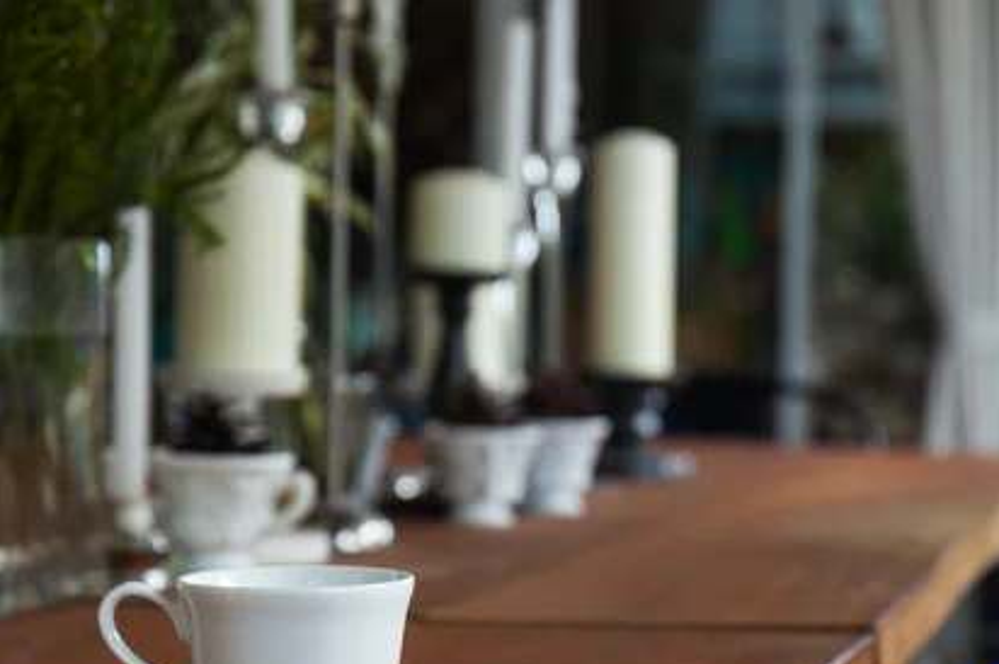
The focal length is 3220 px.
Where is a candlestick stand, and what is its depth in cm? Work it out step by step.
Pixel: (452, 330)
Edge pixels: (440, 418), (457, 272)
Span in the image = √((457 − 440)² + (418 − 272)²) = 147 px
Physical span ≈ 9.9 cm
Depth = focal length × physical span ÷ span in the image = 3220 × 9.9 ÷ 147 = 216.9 cm
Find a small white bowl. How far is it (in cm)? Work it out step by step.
Pixel: (483, 471)
Edge pixels: (474, 427), (493, 527)
Span in the image = √((493 − 474)² + (527 − 427)²) = 102 px
Physical span ≈ 6.5 cm
Depth = focal length × physical span ÷ span in the image = 3220 × 6.5 ÷ 102 = 205.2 cm
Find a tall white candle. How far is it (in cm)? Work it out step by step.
Pixel: (132, 362)
Edge pixels: (127, 502), (136, 207)
Span in the image = √((136 − 127)² + (502 − 207)²) = 295 px
Physical span ≈ 16.9 cm
Depth = focal length × physical span ÷ span in the image = 3220 × 16.9 ÷ 295 = 184.5 cm
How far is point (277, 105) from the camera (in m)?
1.75
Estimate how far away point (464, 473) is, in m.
2.07
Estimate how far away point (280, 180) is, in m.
1.85
